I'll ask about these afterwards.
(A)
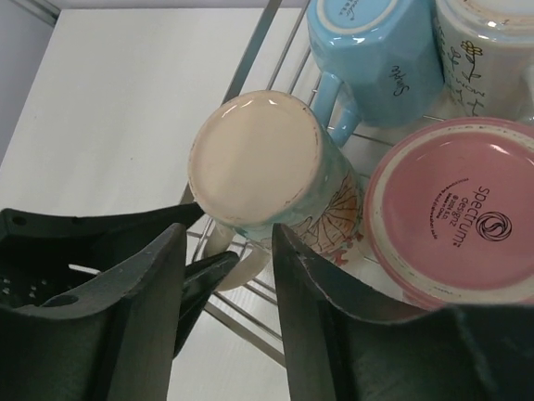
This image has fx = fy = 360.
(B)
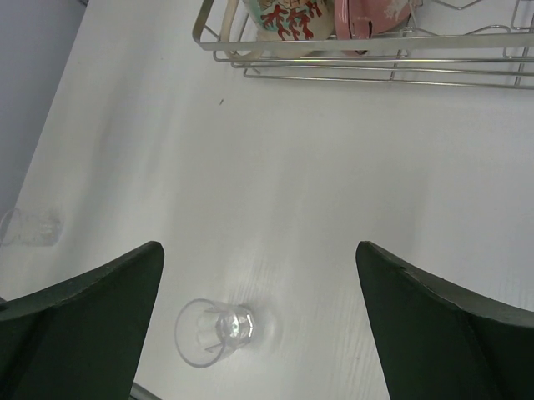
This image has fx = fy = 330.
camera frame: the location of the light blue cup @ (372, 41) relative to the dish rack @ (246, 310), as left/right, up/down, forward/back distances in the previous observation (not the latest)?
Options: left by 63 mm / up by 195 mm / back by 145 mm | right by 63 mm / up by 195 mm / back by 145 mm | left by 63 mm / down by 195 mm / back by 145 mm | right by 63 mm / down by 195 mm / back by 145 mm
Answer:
right by 63 mm / up by 195 mm / back by 145 mm
